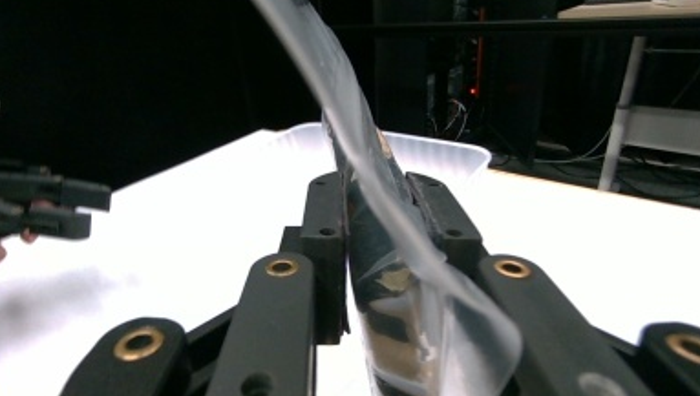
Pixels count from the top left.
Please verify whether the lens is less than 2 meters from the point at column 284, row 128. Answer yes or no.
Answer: yes
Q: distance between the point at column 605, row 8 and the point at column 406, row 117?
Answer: 0.851 meters
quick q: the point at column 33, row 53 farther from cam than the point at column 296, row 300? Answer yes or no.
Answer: yes
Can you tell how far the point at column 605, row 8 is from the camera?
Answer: 1.036 meters
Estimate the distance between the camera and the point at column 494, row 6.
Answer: 1.880 meters
